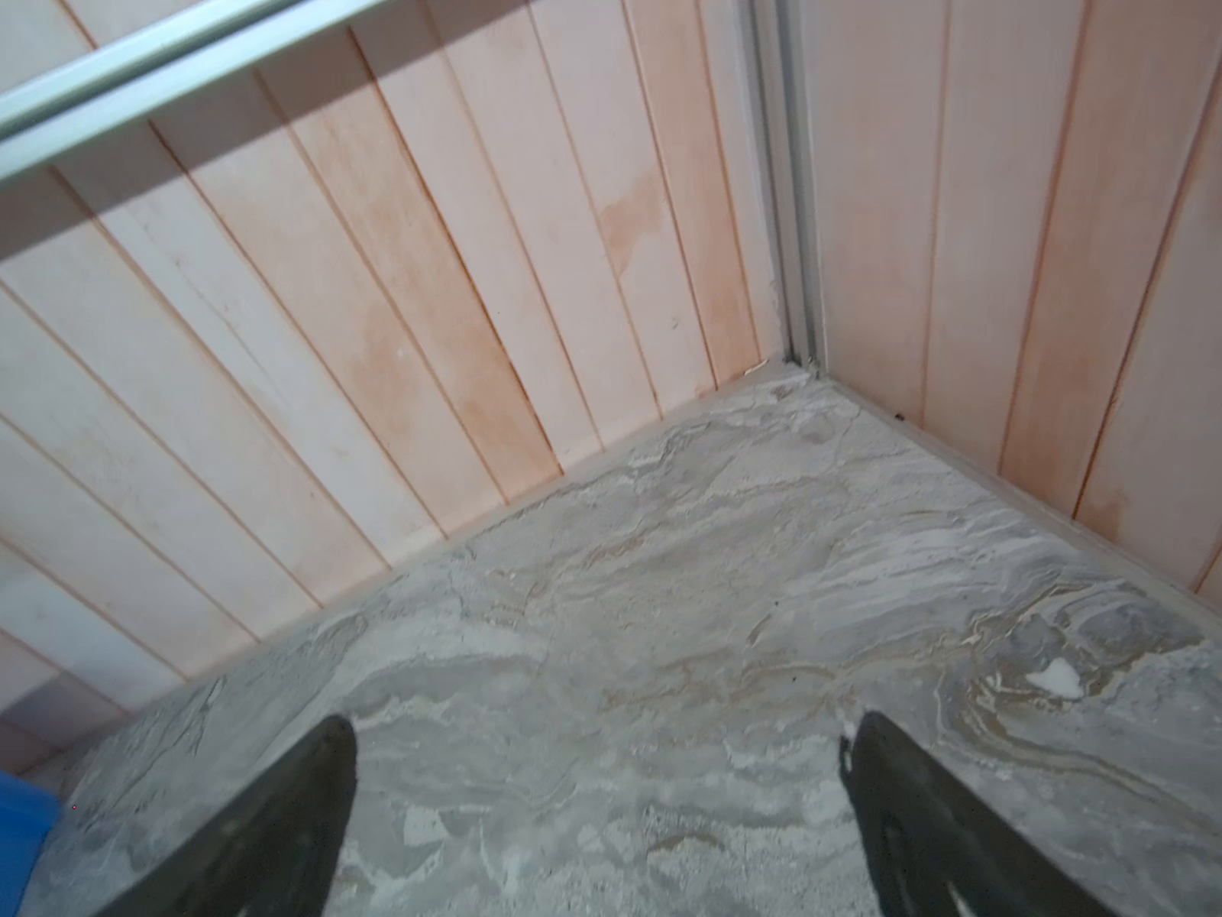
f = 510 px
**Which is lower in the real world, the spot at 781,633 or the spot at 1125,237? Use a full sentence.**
The one that's lower is the spot at 781,633.

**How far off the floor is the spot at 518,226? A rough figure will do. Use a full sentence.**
The spot at 518,226 is 204 mm above the floor.

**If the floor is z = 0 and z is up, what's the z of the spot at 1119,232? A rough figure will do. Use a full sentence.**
The spot at 1119,232 is 139 mm above the floor.

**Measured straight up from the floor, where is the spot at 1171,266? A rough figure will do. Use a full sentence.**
Relative to the floor, the height of the spot at 1171,266 is 128 mm.

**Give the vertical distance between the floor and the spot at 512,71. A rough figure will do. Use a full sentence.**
The spot at 512,71 is 294 mm above the floor.

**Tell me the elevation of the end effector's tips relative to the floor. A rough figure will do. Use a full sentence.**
To bring its tips level with the floor, the hand must descend 216 mm.

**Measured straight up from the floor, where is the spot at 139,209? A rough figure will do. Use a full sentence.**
Relative to the floor, the height of the spot at 139,209 is 315 mm.

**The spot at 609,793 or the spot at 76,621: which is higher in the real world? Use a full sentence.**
The one that's higher is the spot at 76,621.

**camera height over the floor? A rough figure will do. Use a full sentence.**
The camera is 309 mm above the floor.

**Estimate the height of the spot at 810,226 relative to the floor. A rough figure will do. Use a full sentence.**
Measured up from the floor, the spot at 810,226 is at 108 mm.

